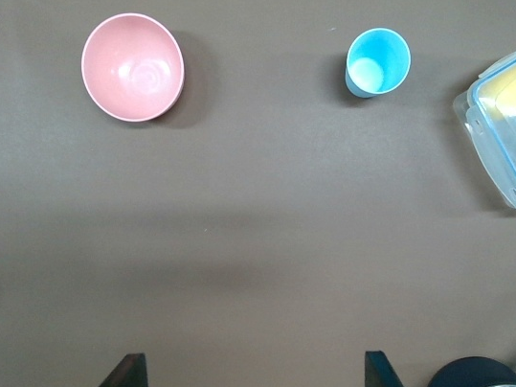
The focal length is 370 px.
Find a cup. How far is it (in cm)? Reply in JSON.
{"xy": [378, 62], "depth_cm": 50.8}
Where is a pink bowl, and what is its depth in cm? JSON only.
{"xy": [131, 56], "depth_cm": 50.9}
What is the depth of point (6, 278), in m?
0.572
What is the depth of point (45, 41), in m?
0.522
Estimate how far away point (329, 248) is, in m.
0.555
